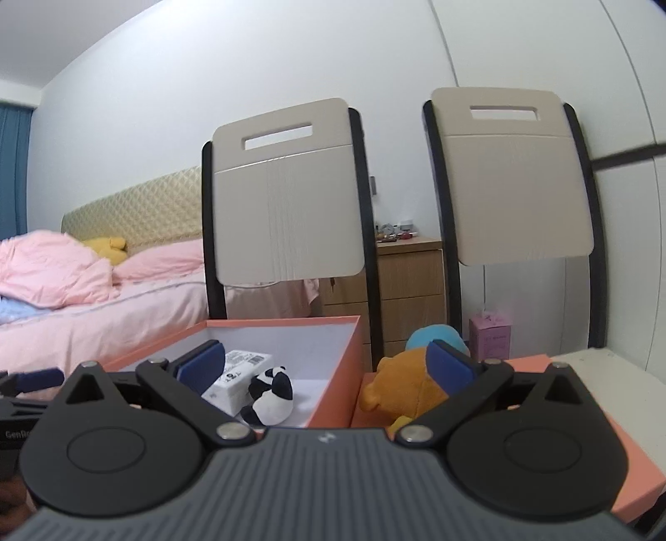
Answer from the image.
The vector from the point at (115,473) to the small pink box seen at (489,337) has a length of 121.1 centimeters.
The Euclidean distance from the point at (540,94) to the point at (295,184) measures 53.9 centimeters.
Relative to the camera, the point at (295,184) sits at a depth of 55.2 centimeters.
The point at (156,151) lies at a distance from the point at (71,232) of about 90.7 centimeters.
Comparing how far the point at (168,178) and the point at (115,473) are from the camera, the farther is the point at (168,178).
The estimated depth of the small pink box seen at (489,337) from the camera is 103.0 centimeters.
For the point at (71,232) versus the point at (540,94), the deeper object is the point at (71,232).
